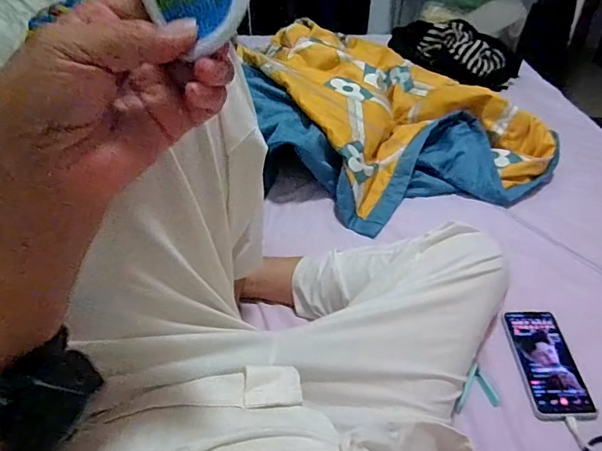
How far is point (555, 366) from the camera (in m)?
0.593
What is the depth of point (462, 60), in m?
1.236
